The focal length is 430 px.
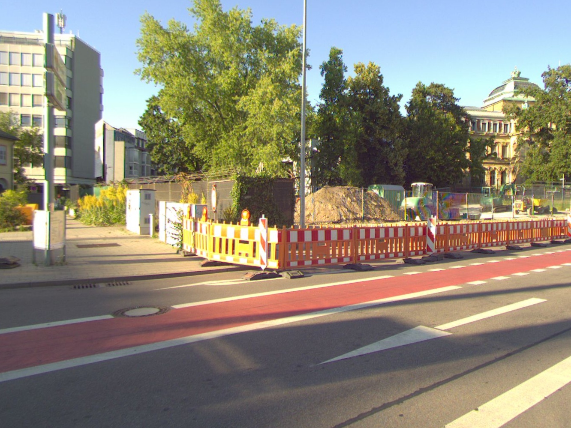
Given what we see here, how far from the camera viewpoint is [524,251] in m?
14.5

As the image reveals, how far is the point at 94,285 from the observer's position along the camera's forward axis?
903cm

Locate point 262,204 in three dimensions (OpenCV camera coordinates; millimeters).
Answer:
(-842, -345, 16221)

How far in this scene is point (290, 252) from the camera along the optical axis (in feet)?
43.2

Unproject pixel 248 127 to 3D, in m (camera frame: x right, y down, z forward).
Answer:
(-3.17, -7.27, 37.30)

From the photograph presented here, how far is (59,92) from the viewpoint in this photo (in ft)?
32.4

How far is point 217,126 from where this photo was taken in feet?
143

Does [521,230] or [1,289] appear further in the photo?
[521,230]

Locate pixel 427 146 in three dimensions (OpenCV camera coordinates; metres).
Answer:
(17.07, -7.86, 49.90)

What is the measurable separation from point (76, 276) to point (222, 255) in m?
3.18

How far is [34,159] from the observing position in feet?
212

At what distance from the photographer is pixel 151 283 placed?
8905 millimetres

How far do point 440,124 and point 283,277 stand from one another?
47.9m

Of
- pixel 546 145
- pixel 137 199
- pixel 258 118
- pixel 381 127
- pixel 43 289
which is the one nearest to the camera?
pixel 43 289

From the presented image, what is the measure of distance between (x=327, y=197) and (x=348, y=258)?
14.2 metres

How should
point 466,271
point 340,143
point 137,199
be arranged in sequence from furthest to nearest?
point 340,143 → point 137,199 → point 466,271

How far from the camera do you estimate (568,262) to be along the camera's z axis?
11.3m

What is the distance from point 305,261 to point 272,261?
791 mm

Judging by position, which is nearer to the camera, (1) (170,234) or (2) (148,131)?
(1) (170,234)

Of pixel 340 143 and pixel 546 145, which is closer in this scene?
pixel 340 143

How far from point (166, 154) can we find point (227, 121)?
10587mm

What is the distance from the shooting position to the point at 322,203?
79.0 ft

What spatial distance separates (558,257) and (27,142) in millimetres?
68906
